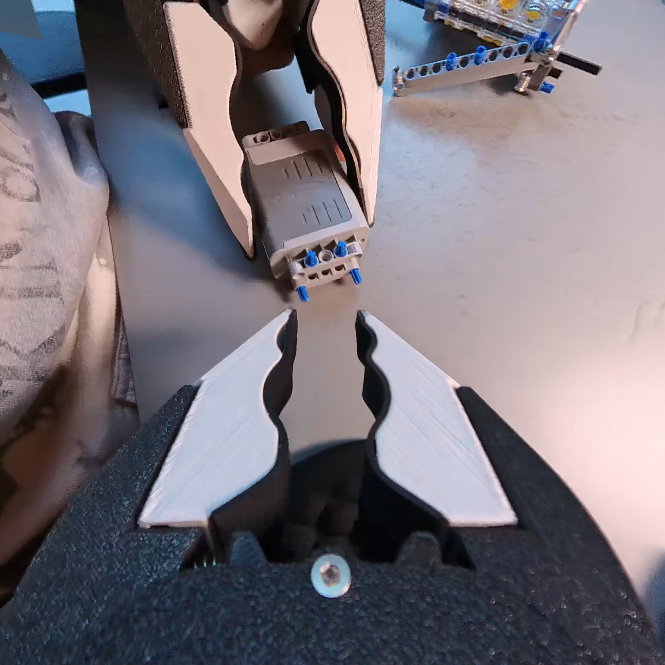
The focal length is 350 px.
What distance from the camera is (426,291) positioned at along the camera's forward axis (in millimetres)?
209

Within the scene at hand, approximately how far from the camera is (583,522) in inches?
2.40

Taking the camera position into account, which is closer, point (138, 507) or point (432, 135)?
point (138, 507)

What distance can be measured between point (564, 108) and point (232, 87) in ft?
0.754

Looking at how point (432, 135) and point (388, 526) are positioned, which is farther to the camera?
point (432, 135)

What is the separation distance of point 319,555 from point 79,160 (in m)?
0.250

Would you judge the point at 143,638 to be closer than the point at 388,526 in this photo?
Yes

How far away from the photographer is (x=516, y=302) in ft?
0.688

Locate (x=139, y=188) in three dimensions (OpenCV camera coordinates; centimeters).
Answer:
(-11.9, -8.8, 22.1)

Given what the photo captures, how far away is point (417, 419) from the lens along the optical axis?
8.4 centimetres

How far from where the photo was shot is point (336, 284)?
8.21 inches

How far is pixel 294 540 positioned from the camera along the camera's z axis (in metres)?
0.150

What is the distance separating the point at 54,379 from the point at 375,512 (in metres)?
0.183

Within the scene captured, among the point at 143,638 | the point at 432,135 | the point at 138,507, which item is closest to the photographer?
the point at 143,638

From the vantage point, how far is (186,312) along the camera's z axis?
0.656ft

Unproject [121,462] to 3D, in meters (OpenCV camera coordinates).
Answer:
(-0.045, 0.028, 0.072)

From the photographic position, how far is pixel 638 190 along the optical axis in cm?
23.5

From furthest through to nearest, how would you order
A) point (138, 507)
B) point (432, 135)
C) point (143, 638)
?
1. point (432, 135)
2. point (138, 507)
3. point (143, 638)

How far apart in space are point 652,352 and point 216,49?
0.272 m

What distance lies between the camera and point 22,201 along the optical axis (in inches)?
6.79

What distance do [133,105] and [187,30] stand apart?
0.404 feet

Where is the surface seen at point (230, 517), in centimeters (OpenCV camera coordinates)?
(-1.9, 3.5, 6.2)

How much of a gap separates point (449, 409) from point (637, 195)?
0.817ft
